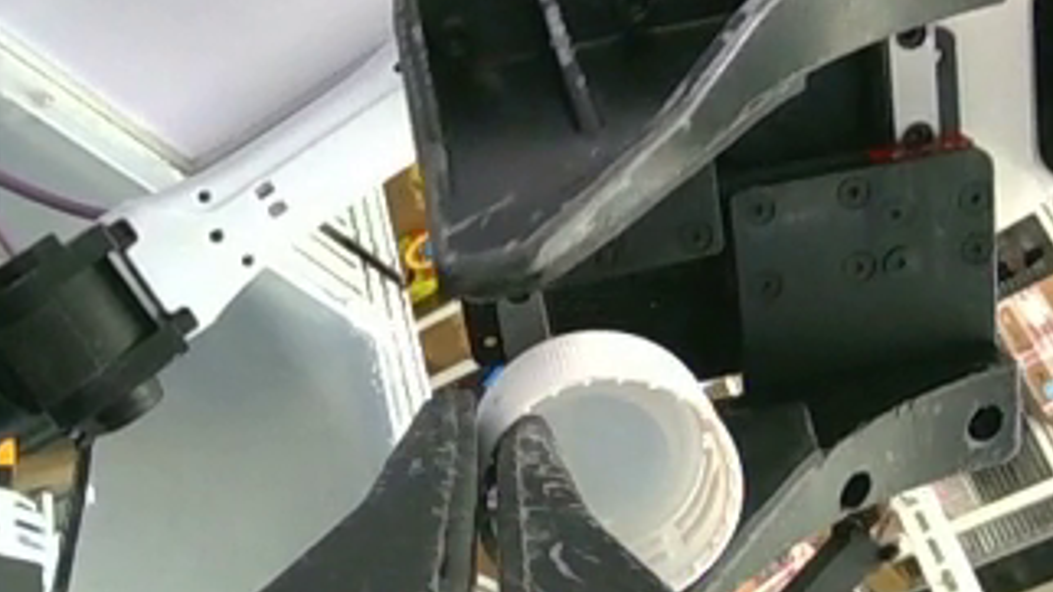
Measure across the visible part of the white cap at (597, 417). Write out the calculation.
Actual span: about 3.5 cm
Opposite edges: (516, 360), (737, 517)
Span in the image = sqrt((737 - 516)^2 + (517 - 360)^2) = 271 px
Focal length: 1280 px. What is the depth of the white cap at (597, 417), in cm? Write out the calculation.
Distance from the camera = focal length * actual span / span in the image = 1280 * 3.5 / 271 = 16.5 cm
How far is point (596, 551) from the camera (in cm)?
9.8
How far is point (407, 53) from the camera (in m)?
0.20
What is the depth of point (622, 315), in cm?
25.4
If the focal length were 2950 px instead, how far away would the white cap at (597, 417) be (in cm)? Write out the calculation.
Distance from the camera = focal length * actual span / span in the image = 2950 * 3.5 / 271 = 38.1 cm
